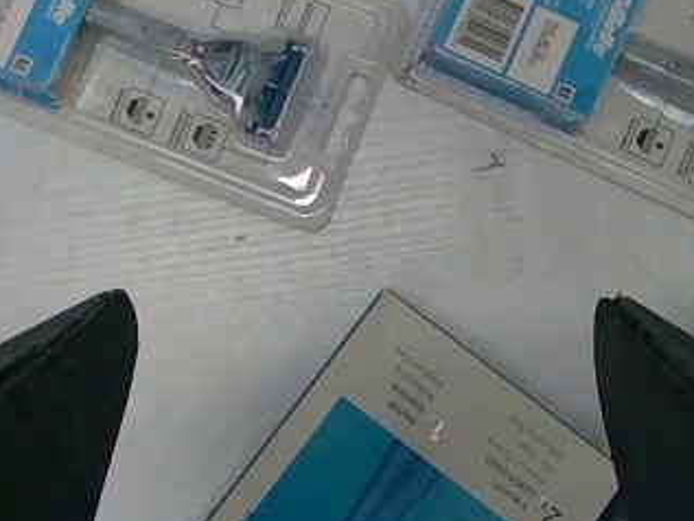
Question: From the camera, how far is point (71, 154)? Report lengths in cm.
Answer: About 35.1 cm.

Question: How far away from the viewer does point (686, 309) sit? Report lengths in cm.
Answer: About 34.4 cm.

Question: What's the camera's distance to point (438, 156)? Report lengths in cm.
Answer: About 34.9 cm.

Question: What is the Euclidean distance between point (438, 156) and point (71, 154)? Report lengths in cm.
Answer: About 14.8 cm.

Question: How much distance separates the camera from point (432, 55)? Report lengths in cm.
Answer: About 33.5 cm.

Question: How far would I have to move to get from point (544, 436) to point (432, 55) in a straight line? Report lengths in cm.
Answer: About 15.1 cm.

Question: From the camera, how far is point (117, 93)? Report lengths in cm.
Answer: About 34.8 cm.

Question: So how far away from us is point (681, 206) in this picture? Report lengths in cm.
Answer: About 34.5 cm.

